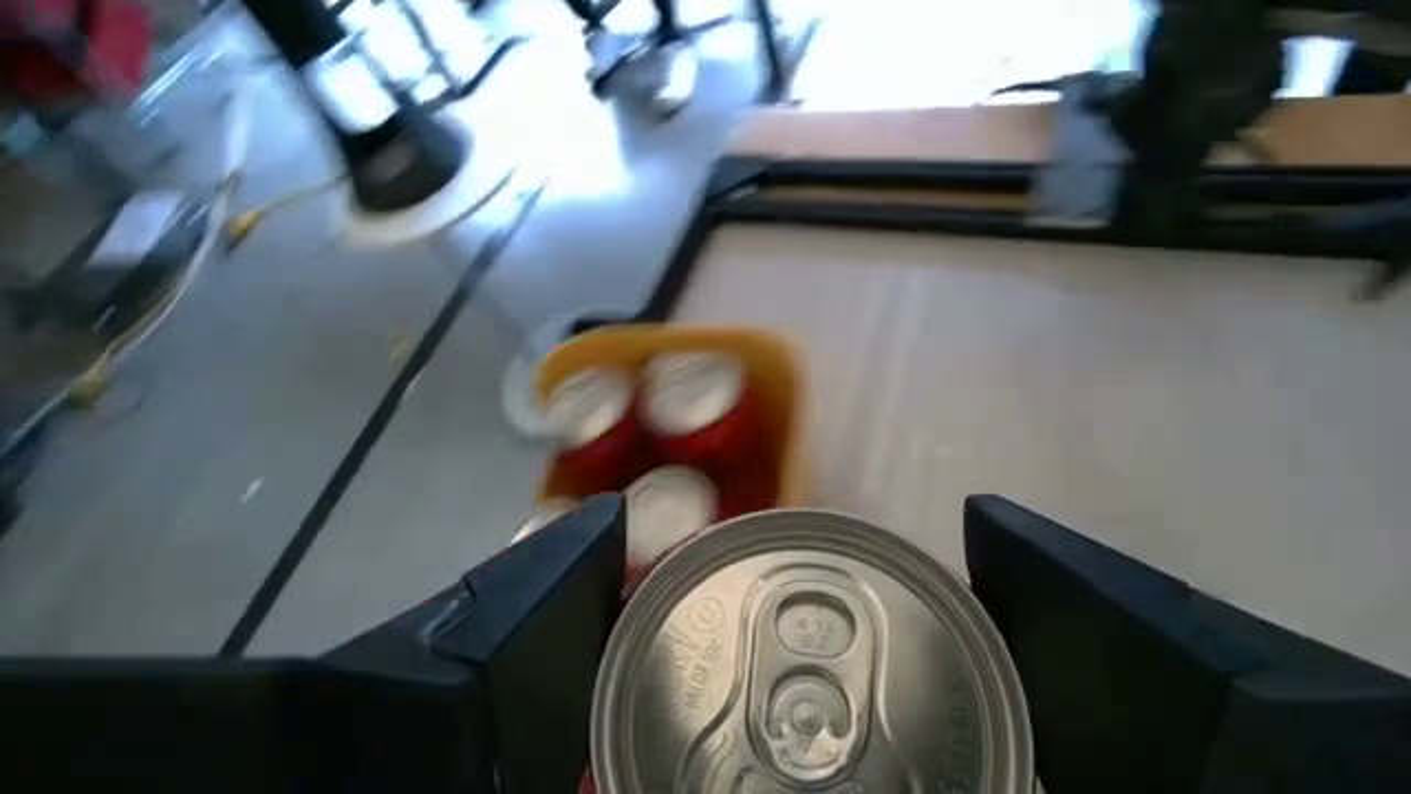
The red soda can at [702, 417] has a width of 6.8 centimetres.
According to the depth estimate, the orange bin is 46.5 centimetres from the camera.
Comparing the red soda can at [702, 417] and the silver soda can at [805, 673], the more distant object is the red soda can.
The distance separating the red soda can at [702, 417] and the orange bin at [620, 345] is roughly 9.4 centimetres.
